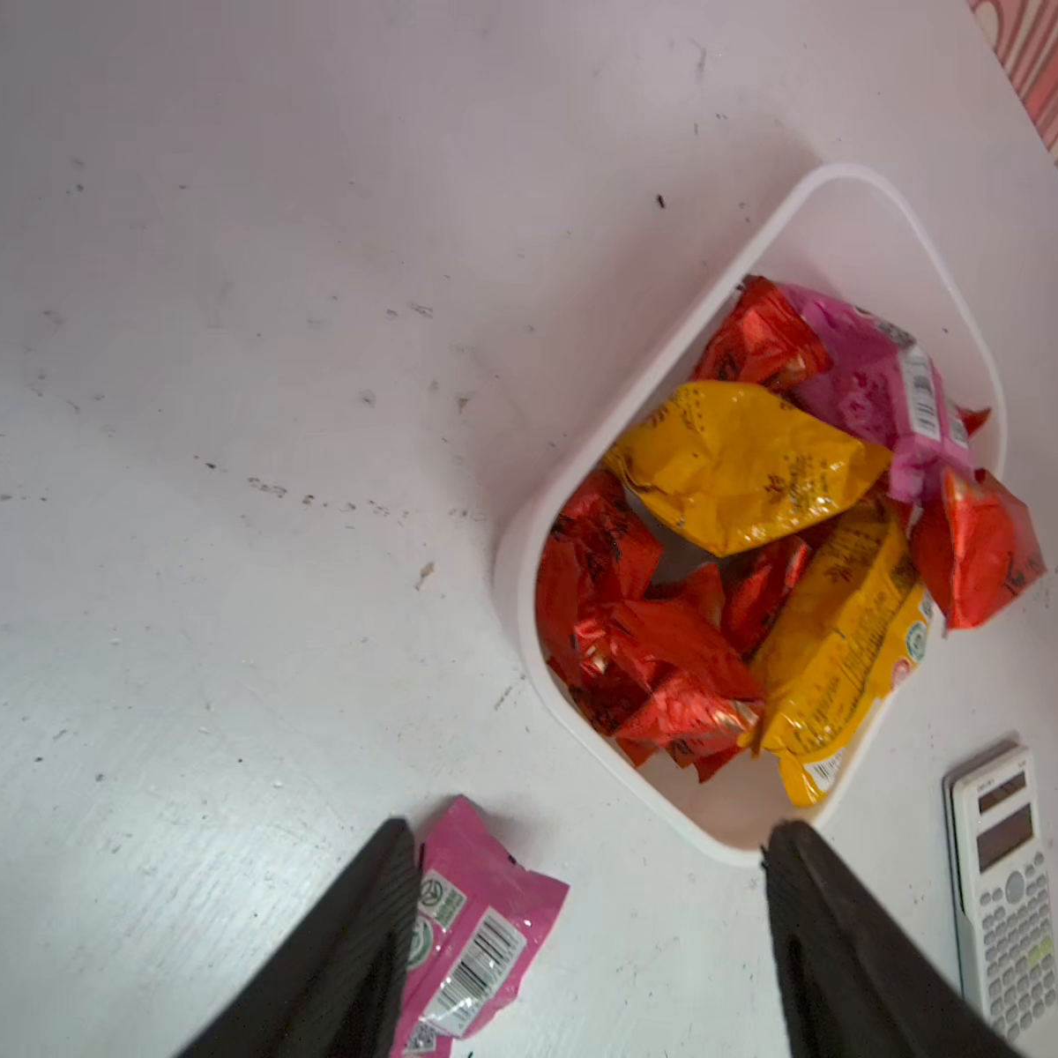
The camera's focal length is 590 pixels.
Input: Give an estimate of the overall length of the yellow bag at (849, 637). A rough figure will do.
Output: Approx. 90 mm.
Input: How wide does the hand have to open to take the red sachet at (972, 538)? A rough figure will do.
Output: Approx. 46 mm.
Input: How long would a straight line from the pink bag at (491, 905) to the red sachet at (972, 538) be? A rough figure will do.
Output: Approx. 205 mm.
